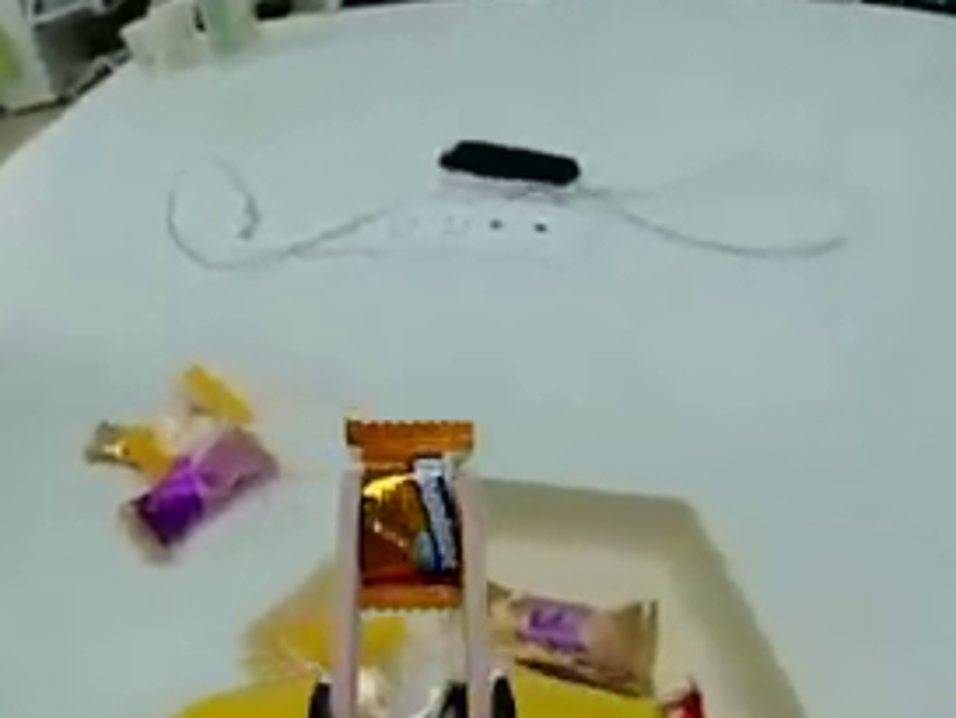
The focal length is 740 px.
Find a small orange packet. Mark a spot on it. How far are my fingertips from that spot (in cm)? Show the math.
Where the fingertips would meet: pixel (474, 636), depth ≈ 12.8 cm
Small orange packet: pixel (407, 516), depth ≈ 14.3 cm
Ahead = object depth - fingertip depth = 14.3 - 12.8 = 1.5 cm
Right of the fingertips ≈ -1.2 cm
Down from the fingertips ≈ -1.9 cm
Total distance = sqrt(ahead^2 + right^2 + down^2) = sqrt(1.5^2 + (-1.2)^2 + (-1.9)^2) = 2.7 cm
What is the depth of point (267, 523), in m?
0.365
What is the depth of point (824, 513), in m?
0.305
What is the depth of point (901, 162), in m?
0.503
